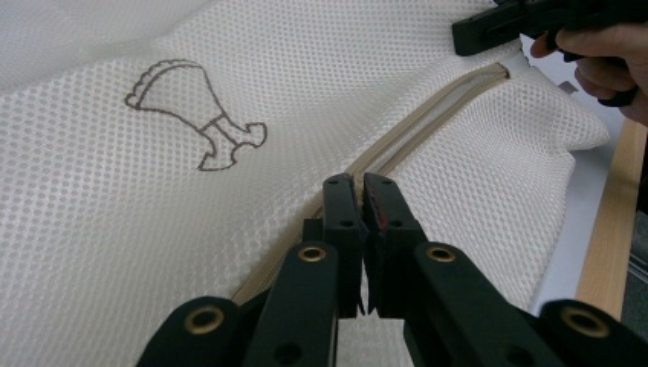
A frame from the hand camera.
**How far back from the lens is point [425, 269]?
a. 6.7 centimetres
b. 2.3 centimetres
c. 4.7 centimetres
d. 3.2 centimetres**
a

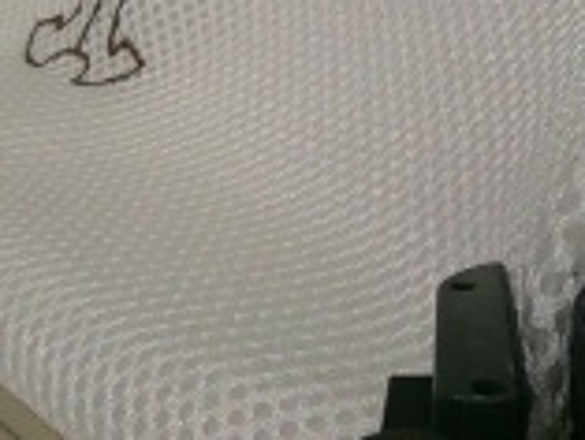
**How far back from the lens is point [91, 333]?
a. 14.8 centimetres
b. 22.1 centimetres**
a

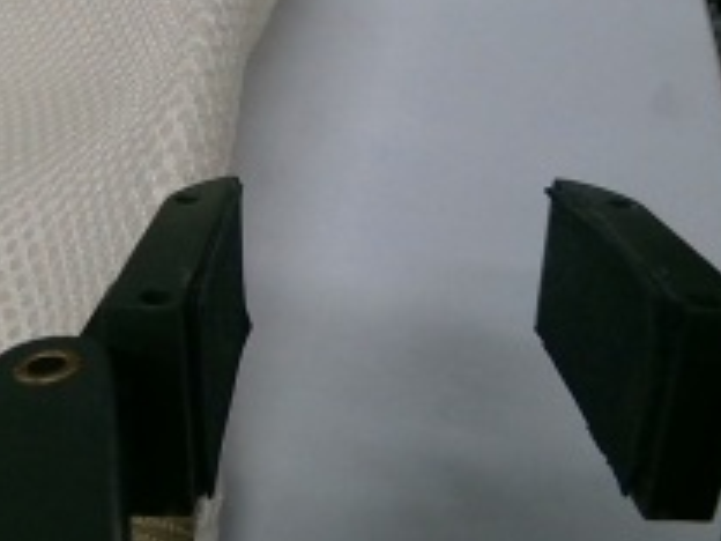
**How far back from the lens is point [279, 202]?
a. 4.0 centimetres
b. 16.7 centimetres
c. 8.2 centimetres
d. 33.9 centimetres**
b

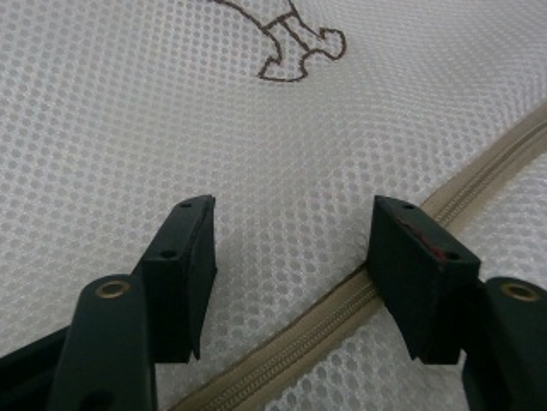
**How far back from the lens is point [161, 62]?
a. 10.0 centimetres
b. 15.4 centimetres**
b

